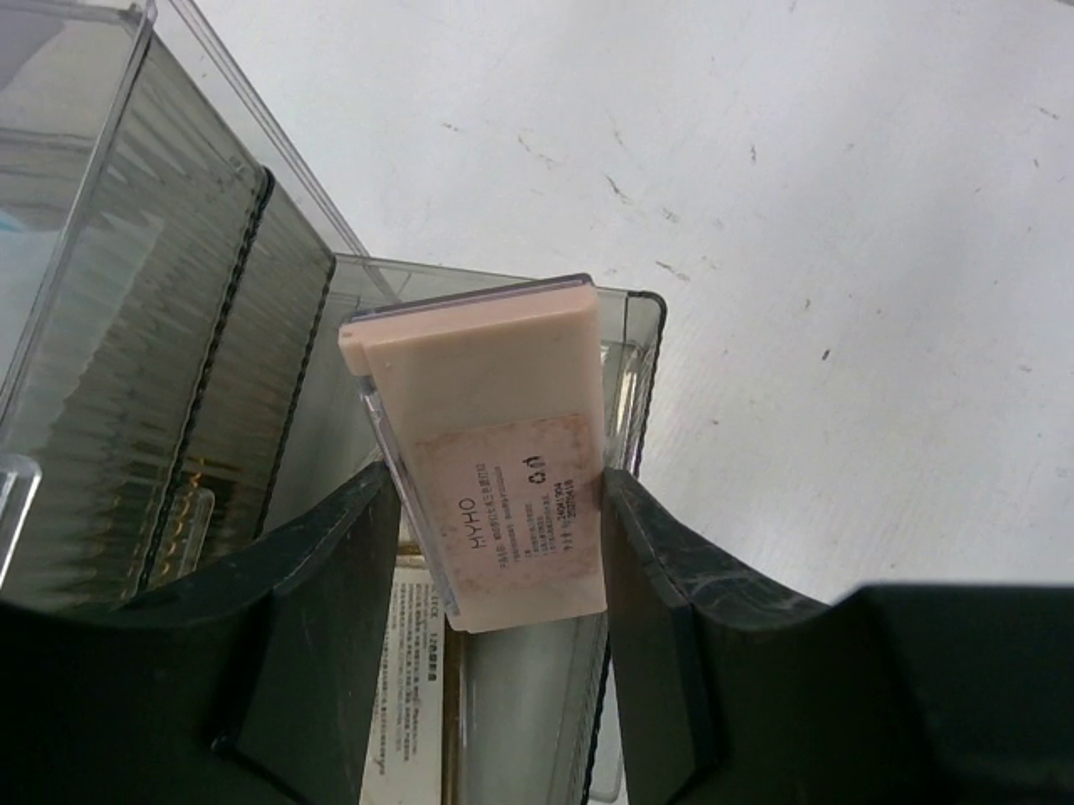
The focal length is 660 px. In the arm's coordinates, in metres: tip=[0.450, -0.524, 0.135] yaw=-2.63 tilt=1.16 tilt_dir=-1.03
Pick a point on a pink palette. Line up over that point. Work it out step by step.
Pink palette: at (495, 386)
Where the gripper would land: (500, 483)
Offset right in the picture: about 0.003 m
Offset up in the picture: about 0.012 m
Picture right, in the arm's axes = (cos(yaw), sin(yaw)) = (cos(-2.63), sin(-2.63)) = (-0.872, -0.490)
Picture up, in the arm's axes = (-sin(yaw), cos(yaw)) = (0.490, -0.872)
Move = offset right * picture right + offset up * picture up = 0.003 * (-0.872, -0.490) + 0.012 * (0.490, -0.872) = (0.003, -0.012) m
Target = tip + move = (0.450, -0.524) + (0.003, -0.012) = (0.453, -0.536) m
Length of the move = sqrt(0.003^2 + (-0.012)^2) = 0.012 m
Lined up to begin with (within 0.02 m)? 0.012 < 0.02, so yes
